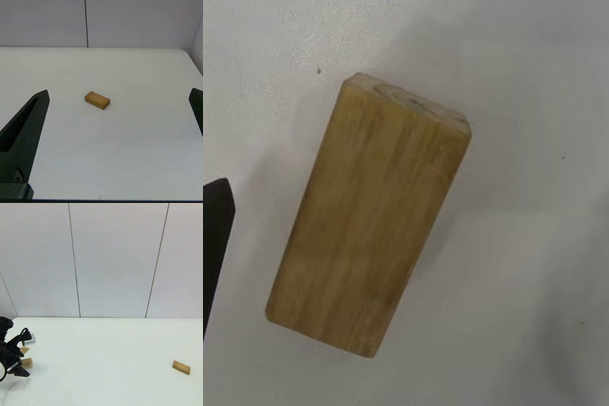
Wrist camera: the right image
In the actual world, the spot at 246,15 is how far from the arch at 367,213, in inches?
2.4 inches
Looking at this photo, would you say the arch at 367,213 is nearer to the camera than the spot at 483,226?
Yes
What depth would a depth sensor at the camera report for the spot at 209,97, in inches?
5.6 inches
